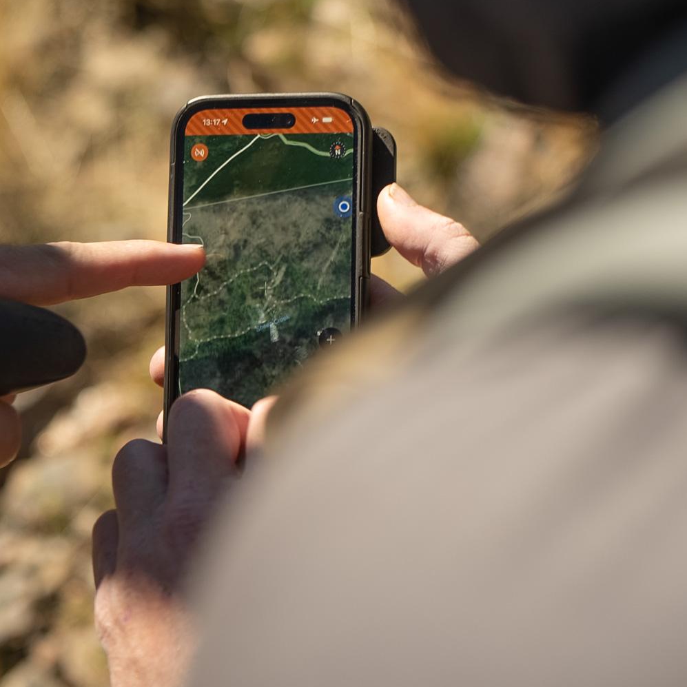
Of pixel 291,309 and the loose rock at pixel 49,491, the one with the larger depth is the loose rock at pixel 49,491.
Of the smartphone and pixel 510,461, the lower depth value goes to pixel 510,461.
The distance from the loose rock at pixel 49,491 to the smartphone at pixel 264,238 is 54 centimetres.
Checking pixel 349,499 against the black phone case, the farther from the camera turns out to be the black phone case.
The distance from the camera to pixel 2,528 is 113 centimetres.
